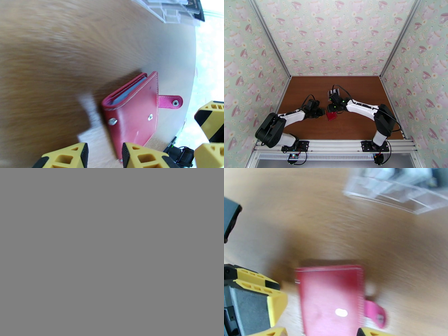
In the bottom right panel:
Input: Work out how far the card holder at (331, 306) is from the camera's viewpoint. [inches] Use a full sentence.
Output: The image puts the card holder at (331, 306) at a depth of 6.4 inches.
